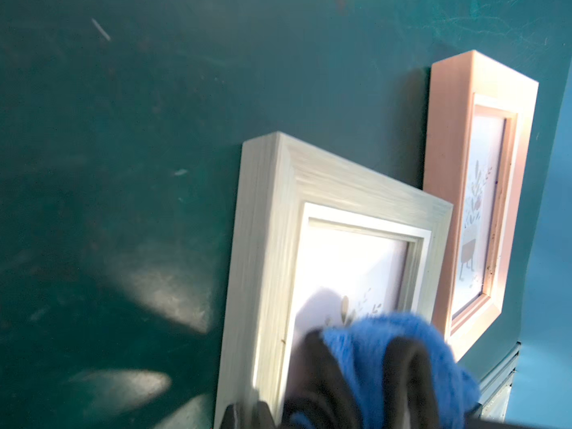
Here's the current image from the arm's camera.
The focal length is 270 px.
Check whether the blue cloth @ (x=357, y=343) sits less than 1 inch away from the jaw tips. No.
